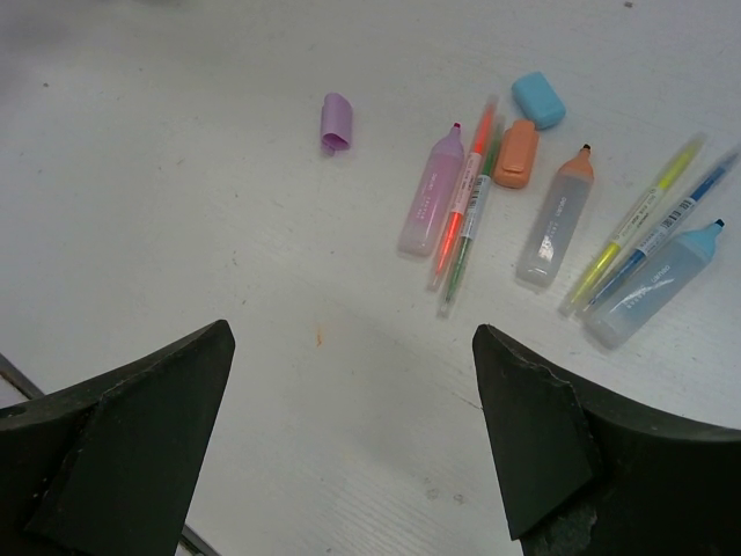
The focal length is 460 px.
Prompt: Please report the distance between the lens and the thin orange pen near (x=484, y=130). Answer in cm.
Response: 32.4cm

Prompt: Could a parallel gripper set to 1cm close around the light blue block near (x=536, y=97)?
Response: Nope

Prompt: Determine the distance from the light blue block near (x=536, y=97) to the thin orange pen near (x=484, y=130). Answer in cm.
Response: 4.0cm

